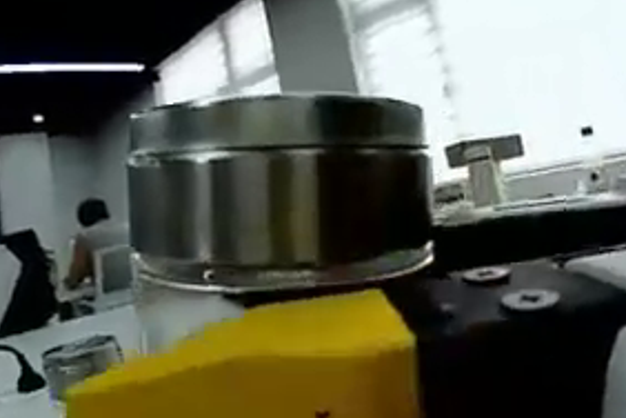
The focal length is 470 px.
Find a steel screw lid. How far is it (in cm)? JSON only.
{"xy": [280, 192], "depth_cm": 6.9}
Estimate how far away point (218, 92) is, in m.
3.71
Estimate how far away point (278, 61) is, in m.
3.15
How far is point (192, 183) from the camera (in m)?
0.07
